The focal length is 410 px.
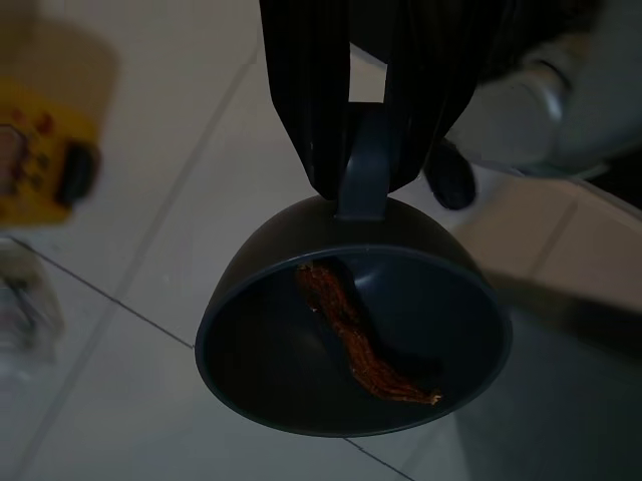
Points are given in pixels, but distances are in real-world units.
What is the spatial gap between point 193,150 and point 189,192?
0.236ft

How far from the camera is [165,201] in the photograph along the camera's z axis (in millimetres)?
695

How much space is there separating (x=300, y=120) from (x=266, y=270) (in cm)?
3.5

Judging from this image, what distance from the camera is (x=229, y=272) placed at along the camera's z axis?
10.9 cm

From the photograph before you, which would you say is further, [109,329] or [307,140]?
[109,329]

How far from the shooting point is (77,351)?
702 millimetres

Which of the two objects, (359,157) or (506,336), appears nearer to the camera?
(359,157)

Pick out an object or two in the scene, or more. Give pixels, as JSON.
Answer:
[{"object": "dark bowl", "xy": [351, 381]}]

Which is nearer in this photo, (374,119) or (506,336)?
(374,119)

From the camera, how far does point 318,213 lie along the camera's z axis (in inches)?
3.93

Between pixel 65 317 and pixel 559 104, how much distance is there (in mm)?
765

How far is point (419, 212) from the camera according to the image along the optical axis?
10.8cm

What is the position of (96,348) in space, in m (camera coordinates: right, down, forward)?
(-0.391, 0.196, 0.704)

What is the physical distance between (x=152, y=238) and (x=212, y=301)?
0.649 meters

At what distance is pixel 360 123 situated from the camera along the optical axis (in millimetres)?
80

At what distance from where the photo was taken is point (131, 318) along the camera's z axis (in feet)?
2.313

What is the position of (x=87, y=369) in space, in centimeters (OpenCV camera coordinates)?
(-40.8, 23.4, 70.8)

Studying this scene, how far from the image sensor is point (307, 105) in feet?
0.224
